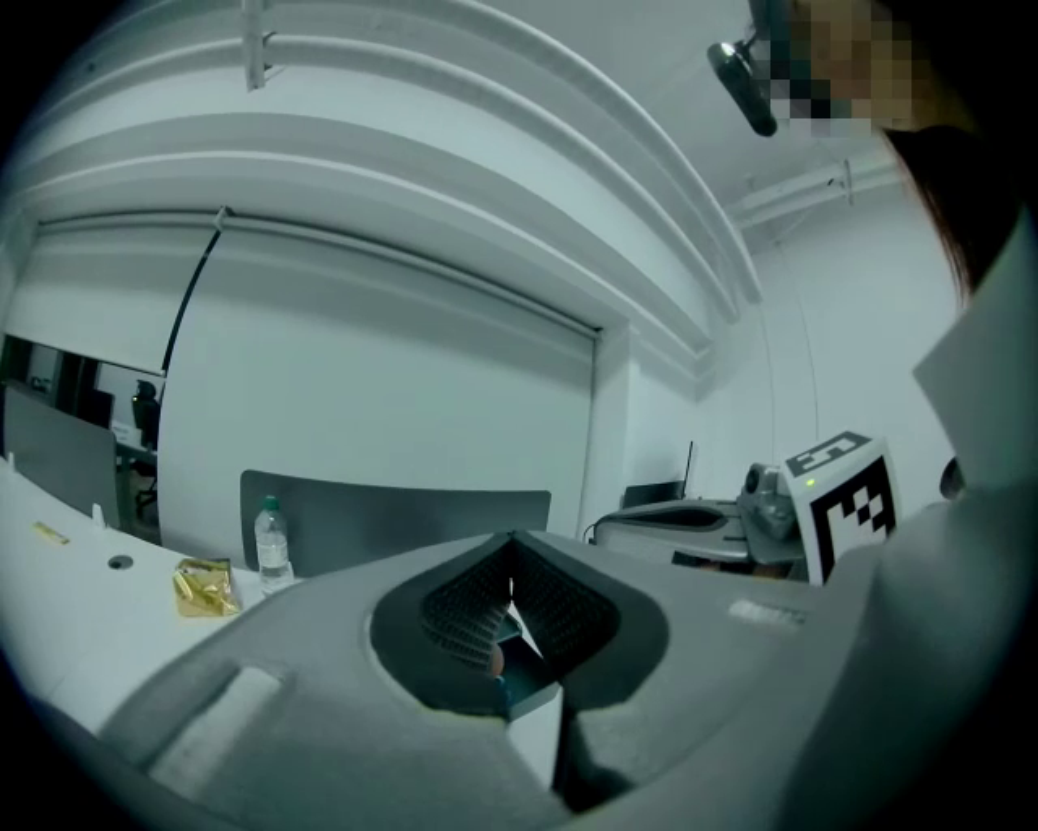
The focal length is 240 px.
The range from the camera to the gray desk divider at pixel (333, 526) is 0.445 metres.
